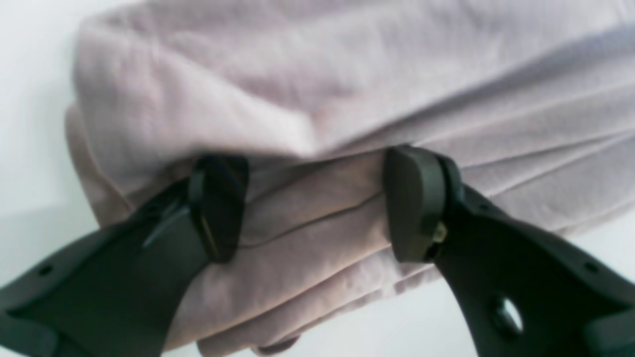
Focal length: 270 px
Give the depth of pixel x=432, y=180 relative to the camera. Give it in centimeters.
8 cm
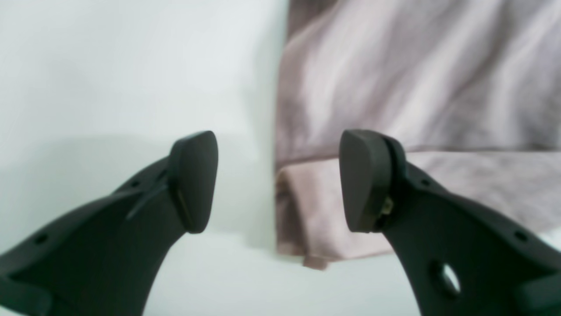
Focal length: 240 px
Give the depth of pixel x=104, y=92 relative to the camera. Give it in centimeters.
15 cm
